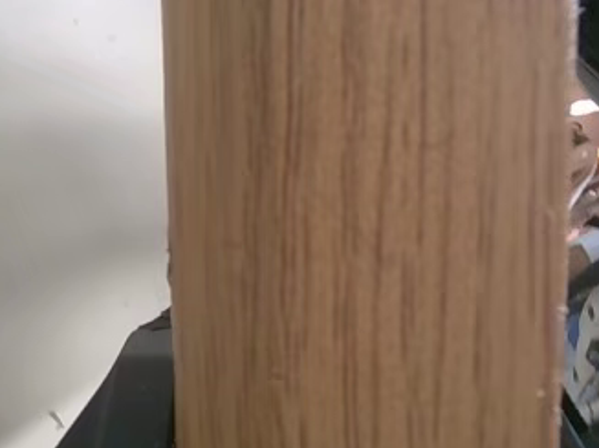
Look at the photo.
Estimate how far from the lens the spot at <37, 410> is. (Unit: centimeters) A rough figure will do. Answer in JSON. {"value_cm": 22}
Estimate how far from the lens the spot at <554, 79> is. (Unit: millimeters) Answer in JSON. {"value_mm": 61}
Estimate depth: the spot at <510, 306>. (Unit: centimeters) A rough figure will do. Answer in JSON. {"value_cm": 6}
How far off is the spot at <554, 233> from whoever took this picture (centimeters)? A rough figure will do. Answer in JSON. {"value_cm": 6}
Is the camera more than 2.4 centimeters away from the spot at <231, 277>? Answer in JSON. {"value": true}
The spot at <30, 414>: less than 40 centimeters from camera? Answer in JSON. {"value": true}
